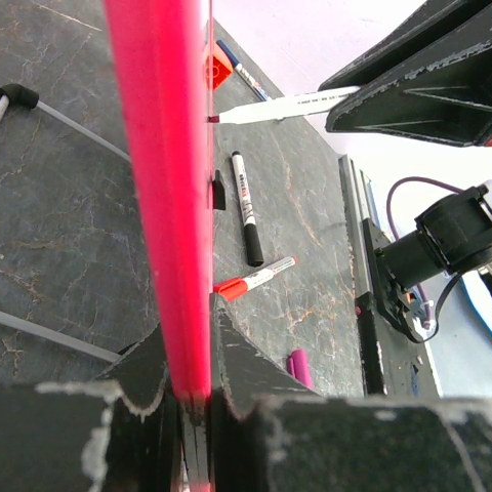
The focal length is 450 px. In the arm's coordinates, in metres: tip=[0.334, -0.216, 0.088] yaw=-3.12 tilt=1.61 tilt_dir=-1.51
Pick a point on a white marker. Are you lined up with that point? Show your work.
White marker: pixel (302, 105)
Where the gripper would land if it went straight down: (75, 391)
Gap right in the image ≈ 0.032 m
Gap up in the image ≈ 0.106 m
Image right, in the arm's axes = (cos(yaw), sin(yaw)) = (cos(-3.12), sin(-3.12)) = (-1.000, -0.022)
Image up, in the arm's axes = (-sin(yaw), cos(yaw)) = (0.022, -1.000)
Move = gap right · image right + gap up · image up = 0.032 · (-1.000, -0.022) + 0.106 · (0.022, -1.000) = (-0.030, -0.107) m
Target = tip + move = (0.334, -0.216) + (-0.030, -0.107) = (0.304, -0.323) m
Distance to move = √((-0.030)² + (-0.107)²) = 0.111 m
Lined up (within 0.02 m)? 0.111 ≥ 0.02, so no
